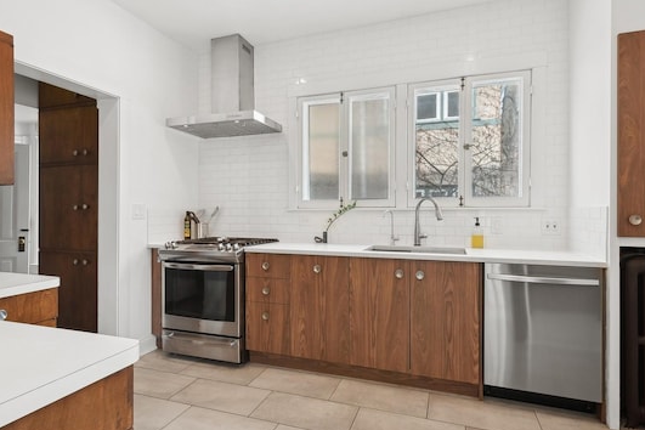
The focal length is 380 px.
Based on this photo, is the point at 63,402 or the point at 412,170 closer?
the point at 63,402

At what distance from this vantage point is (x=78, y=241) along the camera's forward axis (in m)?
3.37

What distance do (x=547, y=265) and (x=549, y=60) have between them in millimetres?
1649

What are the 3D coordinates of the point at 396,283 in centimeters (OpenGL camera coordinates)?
(51, -47, -259)

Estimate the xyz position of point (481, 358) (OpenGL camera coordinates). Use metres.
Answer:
(1.02, -0.92, -2.41)

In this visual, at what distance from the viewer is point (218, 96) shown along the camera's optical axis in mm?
3565

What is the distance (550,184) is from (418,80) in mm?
1339

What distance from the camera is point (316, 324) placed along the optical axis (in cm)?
280

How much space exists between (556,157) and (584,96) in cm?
50

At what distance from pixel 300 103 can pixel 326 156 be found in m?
0.56

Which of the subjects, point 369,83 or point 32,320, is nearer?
point 32,320

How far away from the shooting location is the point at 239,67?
11.6 feet

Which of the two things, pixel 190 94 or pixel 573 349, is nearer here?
pixel 573 349

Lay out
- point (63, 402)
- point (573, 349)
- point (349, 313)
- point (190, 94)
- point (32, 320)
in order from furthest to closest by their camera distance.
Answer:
1. point (190, 94)
2. point (349, 313)
3. point (573, 349)
4. point (32, 320)
5. point (63, 402)

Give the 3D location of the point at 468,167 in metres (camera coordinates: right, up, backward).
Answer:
(1.20, 0.40, -3.08)

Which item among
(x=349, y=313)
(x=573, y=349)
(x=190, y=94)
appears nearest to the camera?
(x=573, y=349)

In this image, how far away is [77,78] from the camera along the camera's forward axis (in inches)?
106

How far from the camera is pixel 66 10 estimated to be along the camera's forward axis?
262 centimetres

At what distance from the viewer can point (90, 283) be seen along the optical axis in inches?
130

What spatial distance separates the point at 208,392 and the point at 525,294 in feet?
7.04

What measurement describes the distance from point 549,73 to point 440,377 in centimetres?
238

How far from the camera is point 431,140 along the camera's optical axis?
3203 mm

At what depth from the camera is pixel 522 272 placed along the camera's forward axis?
2289 mm
